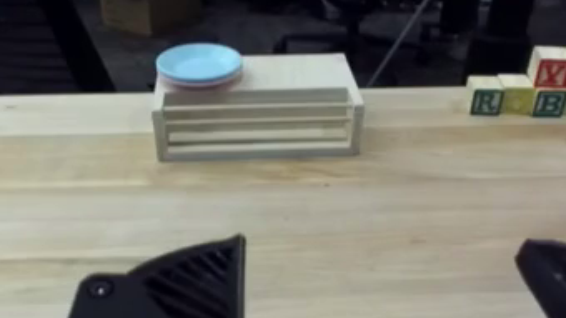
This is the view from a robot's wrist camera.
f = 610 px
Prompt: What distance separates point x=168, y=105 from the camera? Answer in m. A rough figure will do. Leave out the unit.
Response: 0.54

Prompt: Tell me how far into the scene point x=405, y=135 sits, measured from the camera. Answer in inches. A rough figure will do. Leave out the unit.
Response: 23

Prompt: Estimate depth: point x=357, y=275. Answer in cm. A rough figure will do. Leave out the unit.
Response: 43

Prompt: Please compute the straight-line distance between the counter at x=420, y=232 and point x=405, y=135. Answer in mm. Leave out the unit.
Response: 147

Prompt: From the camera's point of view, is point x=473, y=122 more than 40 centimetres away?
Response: Yes.

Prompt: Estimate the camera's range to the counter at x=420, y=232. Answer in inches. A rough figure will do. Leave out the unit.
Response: 18

